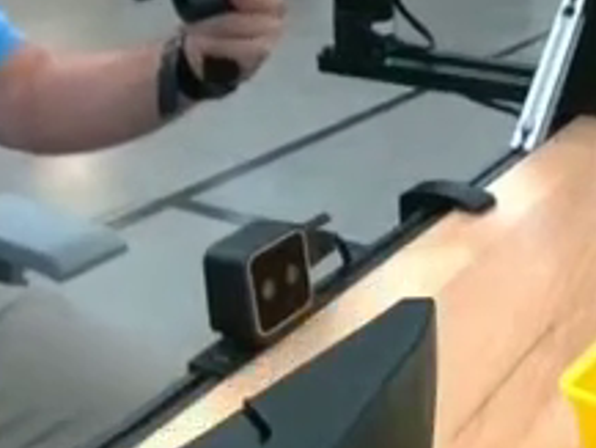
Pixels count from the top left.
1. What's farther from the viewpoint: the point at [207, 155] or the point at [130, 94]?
point at [207, 155]
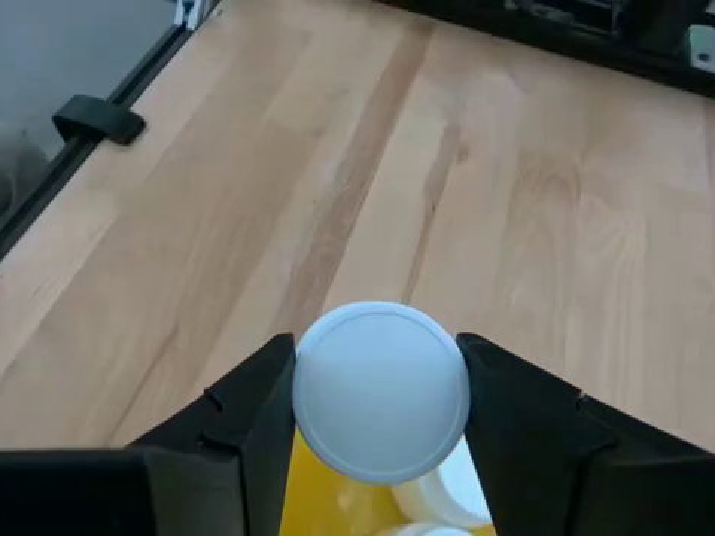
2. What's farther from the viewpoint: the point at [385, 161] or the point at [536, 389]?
point at [385, 161]
